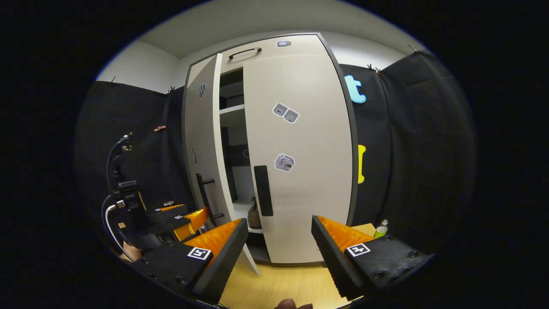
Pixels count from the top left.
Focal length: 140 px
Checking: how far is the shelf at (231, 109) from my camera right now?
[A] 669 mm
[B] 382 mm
B

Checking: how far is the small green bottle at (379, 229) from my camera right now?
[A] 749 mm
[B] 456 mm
B

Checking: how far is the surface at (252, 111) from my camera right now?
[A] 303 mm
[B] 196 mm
A

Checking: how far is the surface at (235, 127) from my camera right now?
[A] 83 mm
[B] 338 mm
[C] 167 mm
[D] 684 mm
D

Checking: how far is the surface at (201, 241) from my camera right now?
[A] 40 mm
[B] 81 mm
B

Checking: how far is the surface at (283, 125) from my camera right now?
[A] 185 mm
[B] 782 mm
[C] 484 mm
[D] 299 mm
D

